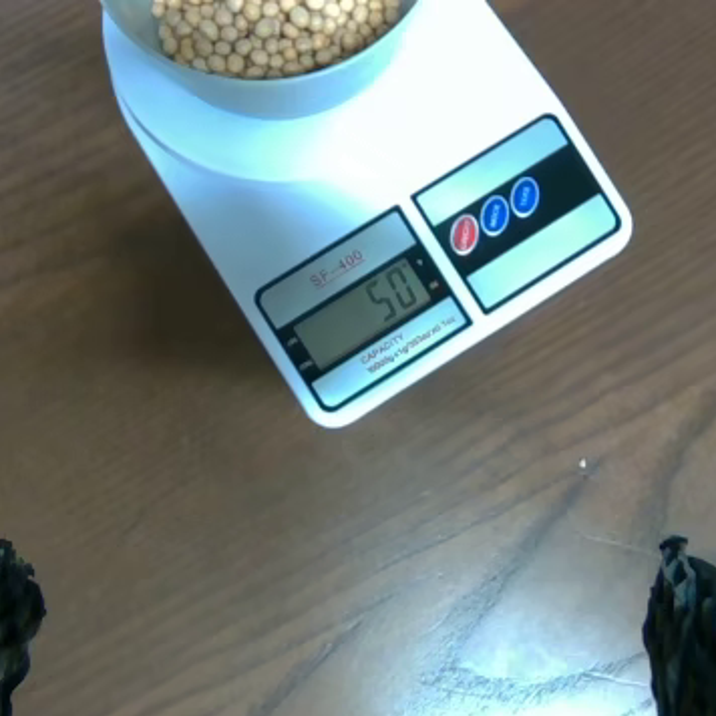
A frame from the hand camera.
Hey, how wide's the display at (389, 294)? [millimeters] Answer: Roughly 20 millimeters
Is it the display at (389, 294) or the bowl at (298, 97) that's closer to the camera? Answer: The bowl
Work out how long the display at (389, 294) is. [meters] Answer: Roughly 0.052 meters
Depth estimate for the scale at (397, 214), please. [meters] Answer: Roughly 0.256 meters
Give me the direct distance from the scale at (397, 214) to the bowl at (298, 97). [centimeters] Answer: Roughly 6.2 centimeters
